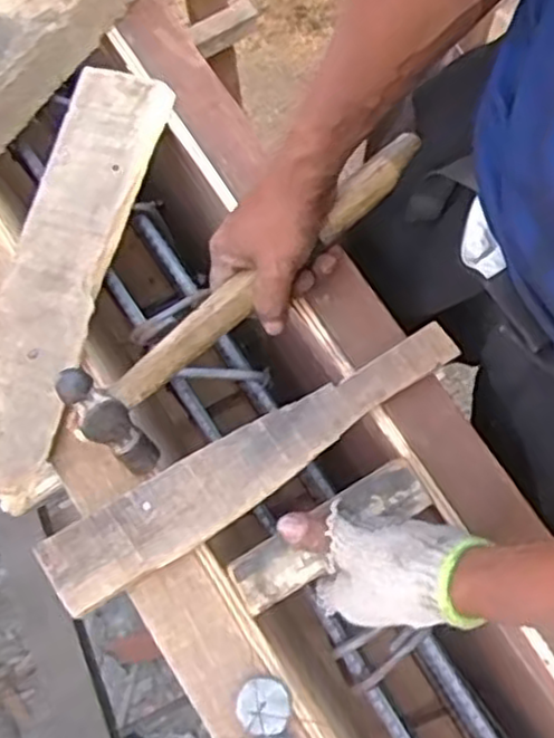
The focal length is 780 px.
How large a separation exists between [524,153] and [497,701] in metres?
0.782

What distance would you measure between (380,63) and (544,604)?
0.321m

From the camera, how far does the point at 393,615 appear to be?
0.520 m

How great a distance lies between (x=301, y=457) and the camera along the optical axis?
0.573 metres

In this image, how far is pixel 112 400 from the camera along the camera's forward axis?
0.554m

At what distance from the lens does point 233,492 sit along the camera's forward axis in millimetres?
570

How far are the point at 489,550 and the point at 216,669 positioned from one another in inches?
8.54

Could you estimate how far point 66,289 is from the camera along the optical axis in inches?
23.82

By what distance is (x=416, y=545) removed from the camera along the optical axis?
507 mm

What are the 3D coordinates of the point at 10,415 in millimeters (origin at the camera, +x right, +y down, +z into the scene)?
(-195, 34, 585)

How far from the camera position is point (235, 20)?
4.553ft

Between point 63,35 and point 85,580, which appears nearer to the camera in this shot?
point 85,580

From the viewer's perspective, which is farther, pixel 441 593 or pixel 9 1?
pixel 9 1

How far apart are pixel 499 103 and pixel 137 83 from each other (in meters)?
0.340

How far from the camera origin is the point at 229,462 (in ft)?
1.886

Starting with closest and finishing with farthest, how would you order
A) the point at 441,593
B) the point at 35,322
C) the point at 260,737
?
1. the point at 441,593
2. the point at 260,737
3. the point at 35,322

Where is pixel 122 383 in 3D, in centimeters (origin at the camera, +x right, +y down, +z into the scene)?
(-10.9, 1.0, 55.9)

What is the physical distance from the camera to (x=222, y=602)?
576 millimetres

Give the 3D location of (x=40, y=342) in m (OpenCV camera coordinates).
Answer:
(-0.177, -0.021, 0.596)

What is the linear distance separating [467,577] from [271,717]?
172mm

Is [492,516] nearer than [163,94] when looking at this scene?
Yes

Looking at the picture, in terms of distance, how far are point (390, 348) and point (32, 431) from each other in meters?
0.273

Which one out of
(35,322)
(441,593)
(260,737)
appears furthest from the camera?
(35,322)
